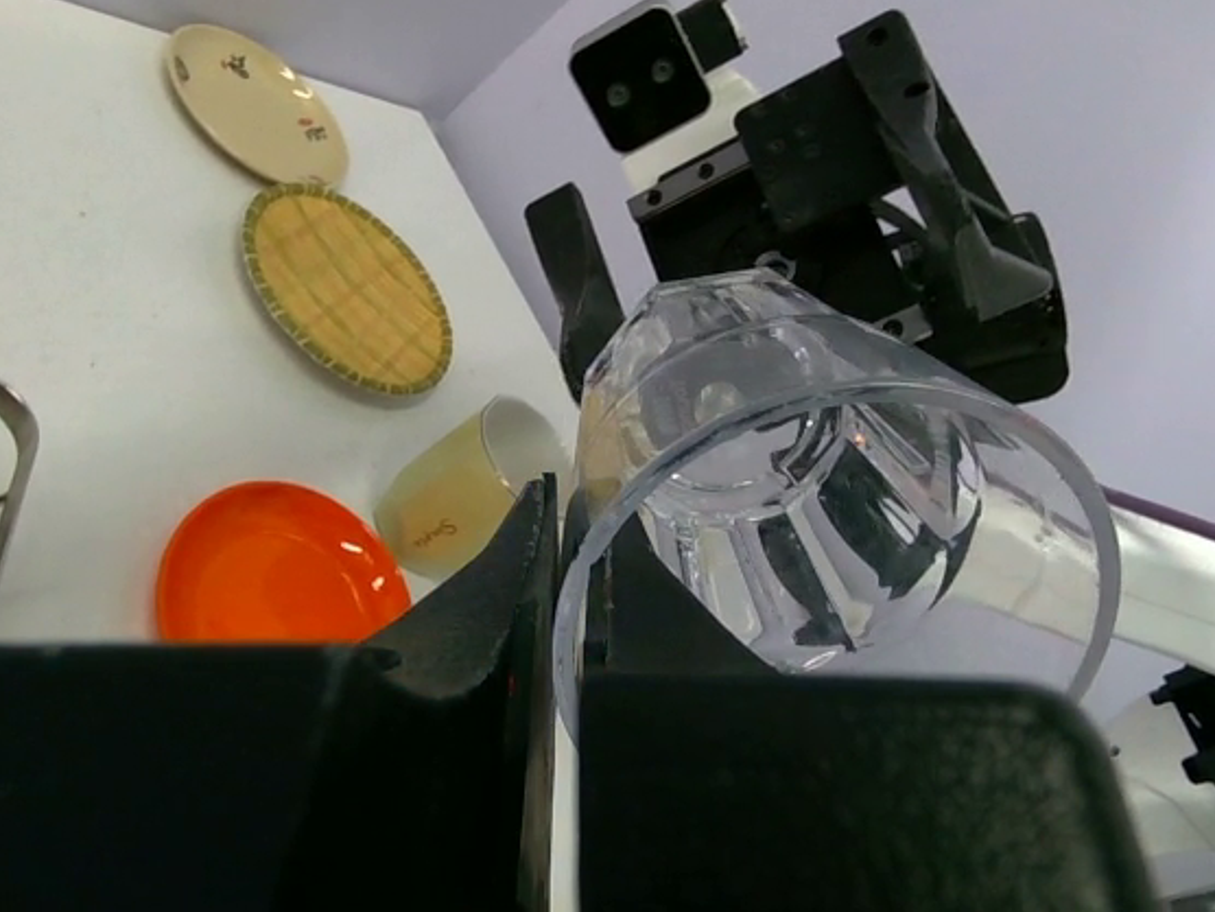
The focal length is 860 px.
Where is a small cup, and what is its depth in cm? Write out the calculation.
Location: (442, 508)
Edge pixels: (393, 553), (544, 421)
Apparent size = sqrt((544 - 393)**2 + (553 - 421)**2) = 201 px
Actual size ~ 12.4 cm
Depth = focal length * actual size / apparent size = 860 * 12.4 / 201 = 53.1 cm
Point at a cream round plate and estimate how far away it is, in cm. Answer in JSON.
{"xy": [234, 86], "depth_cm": 65.1}
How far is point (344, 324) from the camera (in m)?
0.603
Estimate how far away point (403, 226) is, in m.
0.748
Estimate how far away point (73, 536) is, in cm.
38.8
